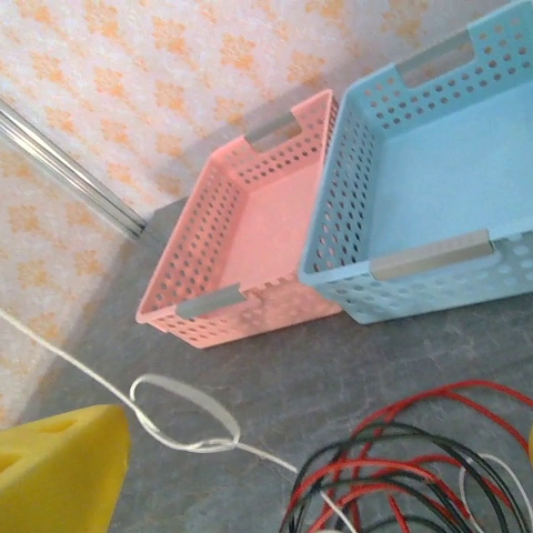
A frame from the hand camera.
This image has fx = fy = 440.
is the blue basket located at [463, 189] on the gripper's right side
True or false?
true
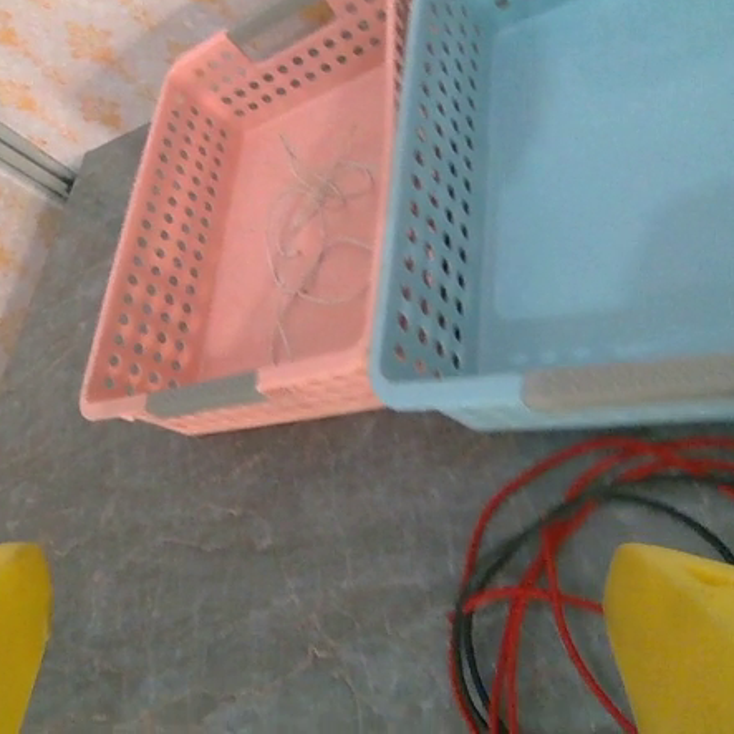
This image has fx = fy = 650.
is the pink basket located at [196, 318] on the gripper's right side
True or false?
false
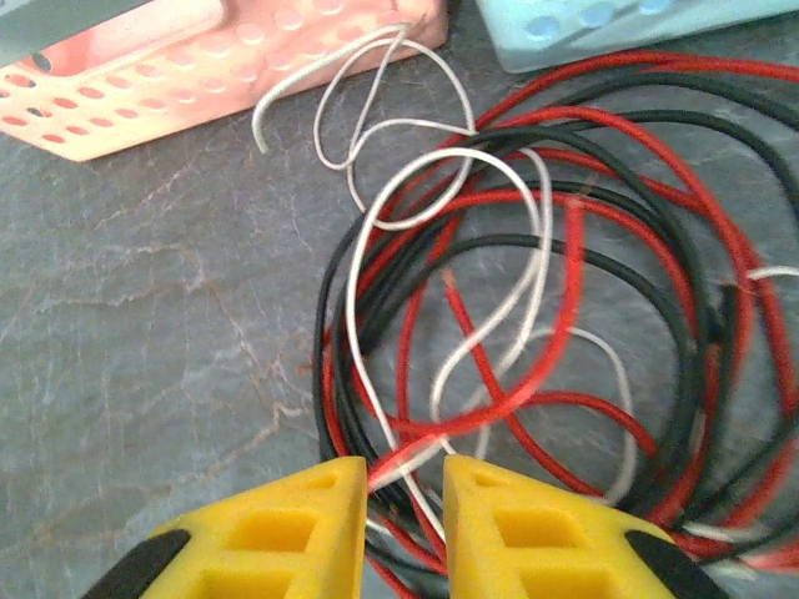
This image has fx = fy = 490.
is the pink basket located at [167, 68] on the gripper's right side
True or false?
false
